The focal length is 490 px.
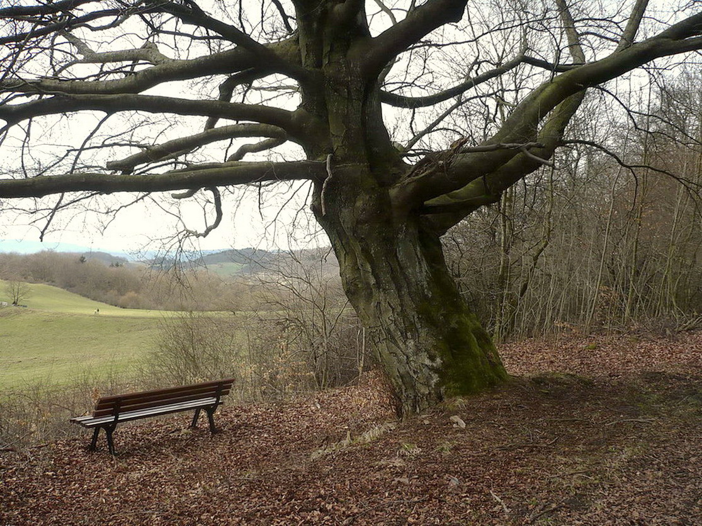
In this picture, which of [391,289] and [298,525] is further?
[391,289]

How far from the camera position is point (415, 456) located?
3.94 metres

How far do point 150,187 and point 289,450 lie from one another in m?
3.20

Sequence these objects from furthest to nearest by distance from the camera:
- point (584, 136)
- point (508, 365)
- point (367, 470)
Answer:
point (584, 136), point (508, 365), point (367, 470)

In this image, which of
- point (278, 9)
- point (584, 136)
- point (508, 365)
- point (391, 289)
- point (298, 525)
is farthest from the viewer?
point (584, 136)

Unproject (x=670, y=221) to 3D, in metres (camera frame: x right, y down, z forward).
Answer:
(8.47, -1.09, 12.99)

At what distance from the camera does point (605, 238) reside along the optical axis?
12102 millimetres

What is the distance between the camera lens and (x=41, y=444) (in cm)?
615

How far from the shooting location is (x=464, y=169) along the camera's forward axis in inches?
200

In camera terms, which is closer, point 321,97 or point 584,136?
point 321,97

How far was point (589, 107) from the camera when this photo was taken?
12.3 m

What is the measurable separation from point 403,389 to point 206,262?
11.6 feet

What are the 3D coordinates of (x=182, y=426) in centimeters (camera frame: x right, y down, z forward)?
(-245, 238, 710)

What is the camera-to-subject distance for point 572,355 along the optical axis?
32.2ft

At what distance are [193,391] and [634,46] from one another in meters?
6.51

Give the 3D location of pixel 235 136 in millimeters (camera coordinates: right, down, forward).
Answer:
(-1393, -1534, 5918)

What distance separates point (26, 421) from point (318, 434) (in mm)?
6673

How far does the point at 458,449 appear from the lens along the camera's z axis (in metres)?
3.95

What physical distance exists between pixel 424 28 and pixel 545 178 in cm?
886

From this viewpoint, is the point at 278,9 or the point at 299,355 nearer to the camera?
the point at 278,9

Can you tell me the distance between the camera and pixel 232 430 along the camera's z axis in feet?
22.4

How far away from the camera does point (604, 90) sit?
17.9ft

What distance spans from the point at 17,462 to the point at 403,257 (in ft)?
15.4
